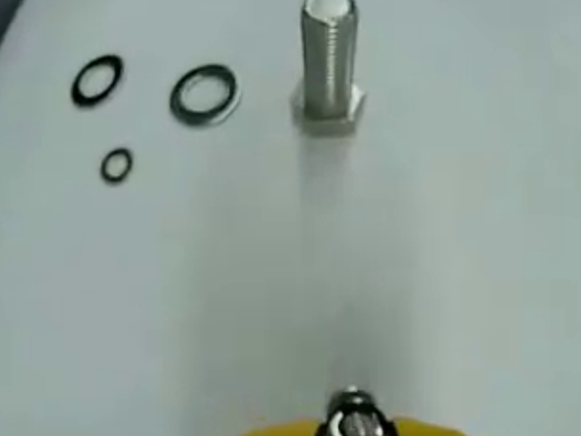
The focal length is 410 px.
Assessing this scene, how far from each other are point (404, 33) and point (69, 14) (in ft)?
0.720

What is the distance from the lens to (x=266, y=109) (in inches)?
7.22

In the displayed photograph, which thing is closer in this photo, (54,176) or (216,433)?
(216,433)

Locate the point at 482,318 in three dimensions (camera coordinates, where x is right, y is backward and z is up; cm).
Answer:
(7.7, -14.7, -4.0)

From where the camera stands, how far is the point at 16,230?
0.180 m

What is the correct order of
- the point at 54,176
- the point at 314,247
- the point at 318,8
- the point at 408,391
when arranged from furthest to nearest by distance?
the point at 54,176 > the point at 314,247 > the point at 408,391 > the point at 318,8

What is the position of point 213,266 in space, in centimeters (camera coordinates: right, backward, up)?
(-3.2, -16.4, -2.0)

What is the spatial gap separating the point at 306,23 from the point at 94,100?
0.438ft

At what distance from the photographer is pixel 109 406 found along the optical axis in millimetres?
150

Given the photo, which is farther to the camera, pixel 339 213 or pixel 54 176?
pixel 54 176

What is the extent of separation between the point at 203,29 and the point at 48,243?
0.137m

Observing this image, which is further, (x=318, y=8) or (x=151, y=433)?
(x=151, y=433)

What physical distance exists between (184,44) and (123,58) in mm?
37

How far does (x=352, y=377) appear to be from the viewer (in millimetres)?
146

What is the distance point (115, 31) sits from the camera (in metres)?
0.212

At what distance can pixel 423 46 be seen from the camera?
18.8cm

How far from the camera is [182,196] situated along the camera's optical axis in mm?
174

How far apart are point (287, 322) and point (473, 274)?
7.8 centimetres

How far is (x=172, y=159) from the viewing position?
0.592 feet

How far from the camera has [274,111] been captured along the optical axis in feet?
0.600

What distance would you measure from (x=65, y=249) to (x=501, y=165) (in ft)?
0.678

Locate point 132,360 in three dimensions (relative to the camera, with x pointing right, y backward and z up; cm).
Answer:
(-6.8, -15.5, -5.8)

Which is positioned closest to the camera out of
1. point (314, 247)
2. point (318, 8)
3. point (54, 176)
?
point (318, 8)
